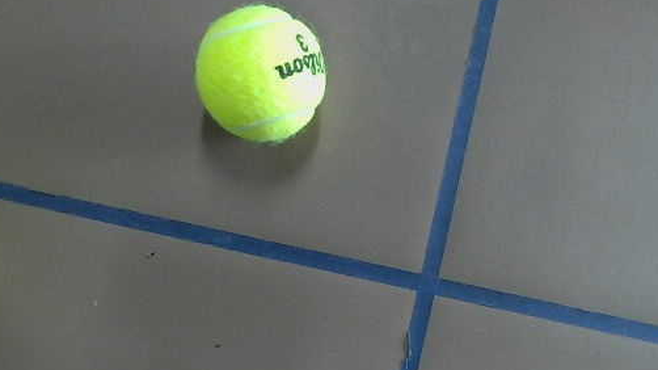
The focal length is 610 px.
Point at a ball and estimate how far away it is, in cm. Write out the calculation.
Position in the image: (261, 68)
Opposite edges: (260, 5), (260, 141)
Apparent size = 141 − 5 = 136 px
True size ≈ 6.6 cm
Distance = focal length × true size ÷ apparent size = 610 × 6.6 ÷ 136 = 29.6 cm
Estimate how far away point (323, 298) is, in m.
0.349
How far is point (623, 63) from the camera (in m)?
0.353
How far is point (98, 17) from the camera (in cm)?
36.0
